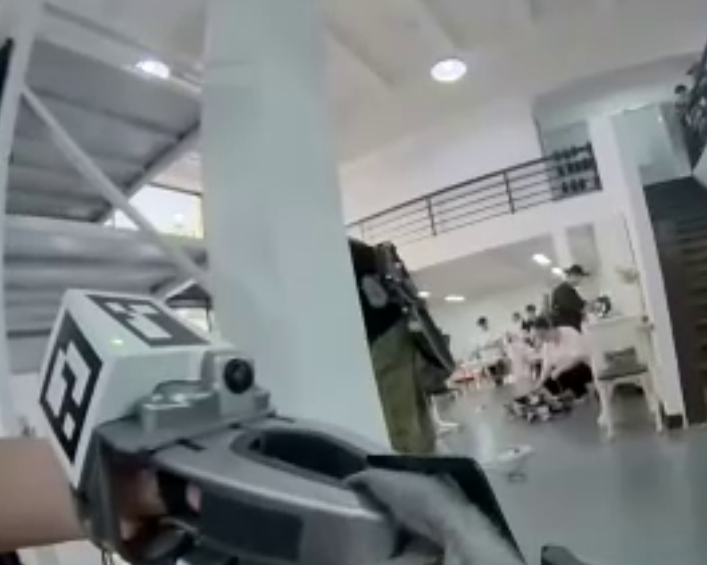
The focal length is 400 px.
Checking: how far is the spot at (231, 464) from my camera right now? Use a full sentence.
The spot at (231, 464) sits 150 millimeters from the camera.
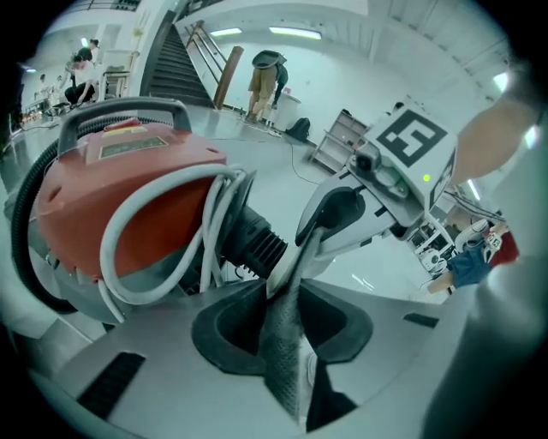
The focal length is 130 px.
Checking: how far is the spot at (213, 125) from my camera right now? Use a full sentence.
The spot at (213, 125) sits 789 millimeters from the camera.
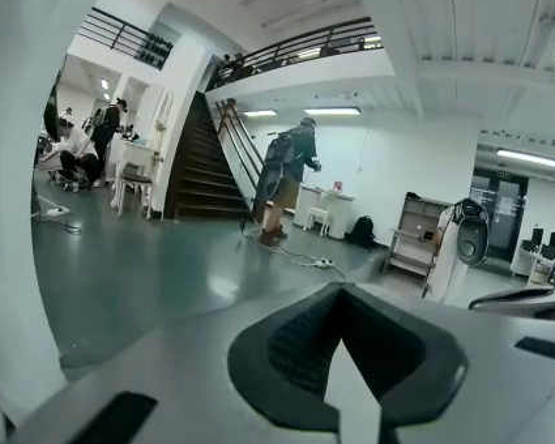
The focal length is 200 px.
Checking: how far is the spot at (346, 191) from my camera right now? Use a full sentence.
The spot at (346, 191) sits 3416 millimeters from the camera.
